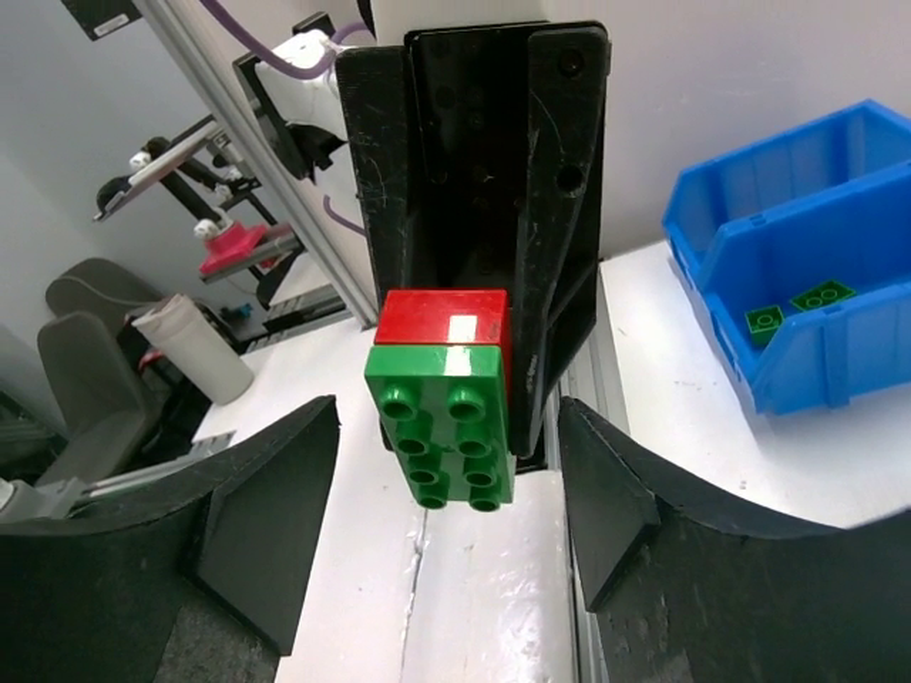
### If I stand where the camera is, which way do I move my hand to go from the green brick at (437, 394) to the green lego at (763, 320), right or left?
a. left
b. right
b. right

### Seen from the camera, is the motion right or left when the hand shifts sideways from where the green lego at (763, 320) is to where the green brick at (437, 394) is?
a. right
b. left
b. left

